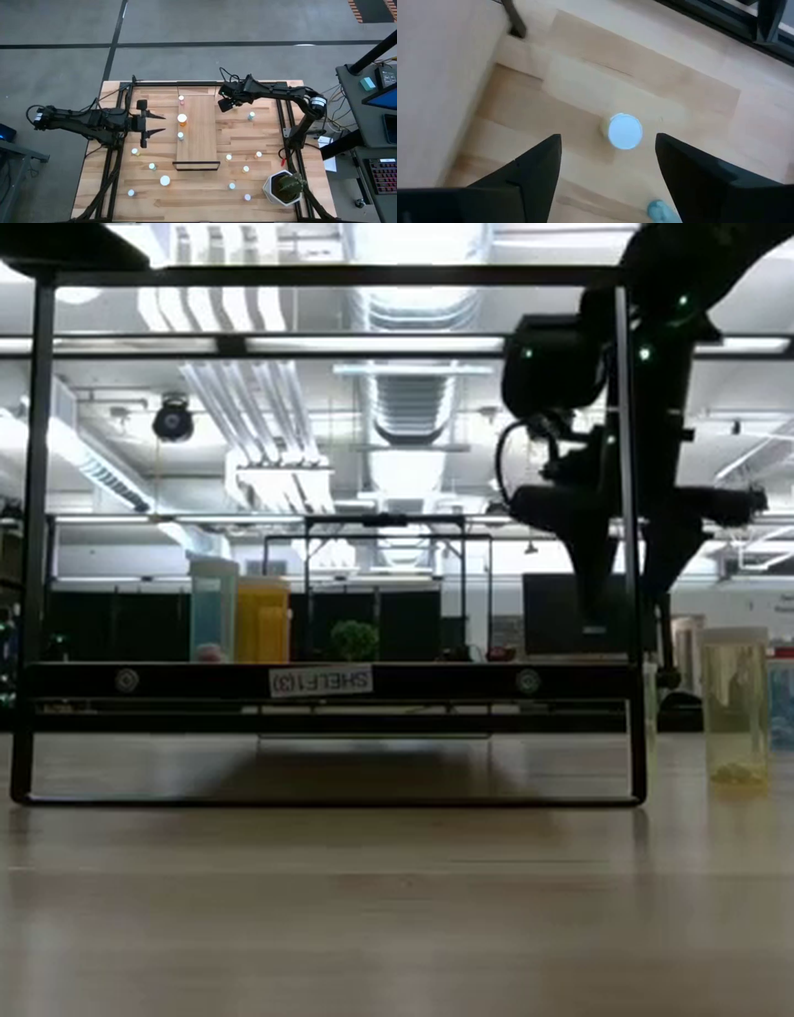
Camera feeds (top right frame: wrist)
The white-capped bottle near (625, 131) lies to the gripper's right.
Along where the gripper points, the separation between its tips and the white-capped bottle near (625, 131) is 4.0 cm.
